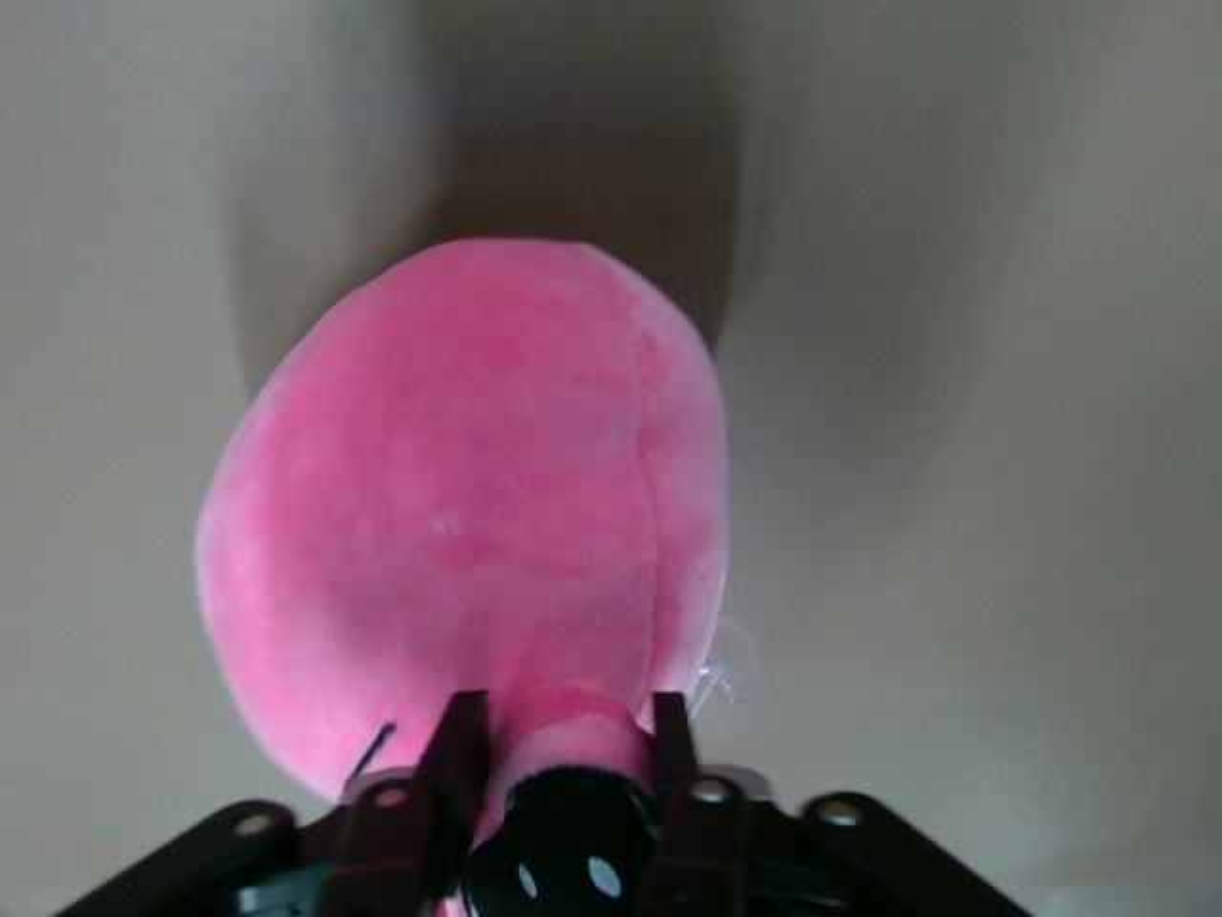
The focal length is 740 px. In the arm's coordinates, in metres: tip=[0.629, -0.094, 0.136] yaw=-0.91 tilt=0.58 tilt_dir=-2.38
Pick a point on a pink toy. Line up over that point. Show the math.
Pink toy: at (468, 491)
Spot straight below the gripper: (556, 391)
Offset right in the picture ≈ -0.020 m
Offset up in the picture ≈ 0.035 m, ignoring height (the point only appears below the landing spot because of the viewpoint)
Picture right, in the arm's axes = (cos(yaw), sin(yaw)) = (cos(-0.91), sin(-0.91)) = (0.614, -0.790)
Picture up, in the arm's axes = (-sin(yaw), cos(yaw)) = (0.790, 0.614)
Move = offset right × picture right + offset up × picture up = -0.020 × (0.614, -0.790) + 0.035 × (0.790, 0.614) = (0.015, 0.037) m
New position = tip + move = (0.629, -0.094) + (0.015, 0.037) = (0.644, -0.057) m
Length of the move = √(0.015² + 0.037²) = 0.040 m
Already lined up (within 0.02 m)? 0.040 ≥ 0.02, so no
